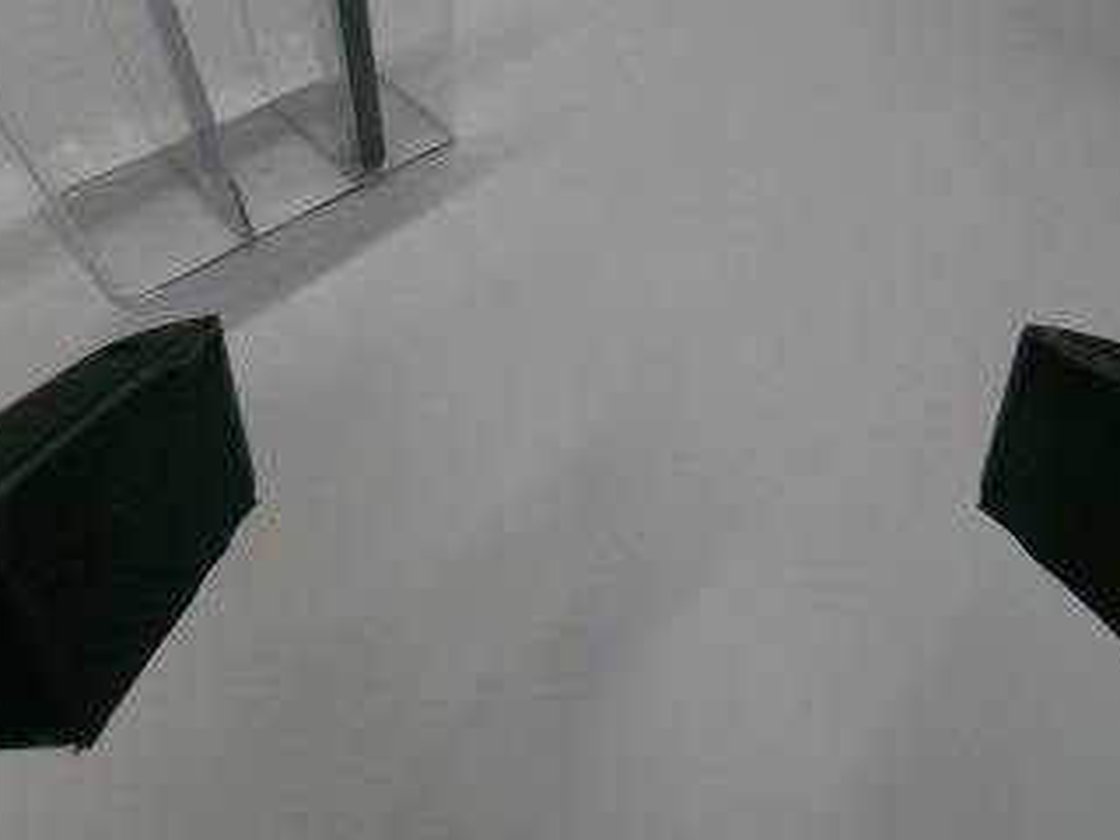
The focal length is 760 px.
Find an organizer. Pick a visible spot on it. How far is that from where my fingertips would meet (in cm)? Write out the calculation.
Where the fingertips would meet: at (607, 387), depth ≈ 10.8 cm
Organizer: at (201, 117), depth ≈ 20.0 cm
Forward = object depth − fingertip depth = 20.0 − 10.8 = 9.2 cm
Right of the fingertips ≈ -10.3 cm
Down from the fingertips ≈ -7.6 cm
Straight-line distance = √(forward² + right² + down²) = √(9.2² + (-10.3)² + (-7.6)²) = 15.8 cm
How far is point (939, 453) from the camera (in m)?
0.219
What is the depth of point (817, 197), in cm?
27.5
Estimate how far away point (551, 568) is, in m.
0.191
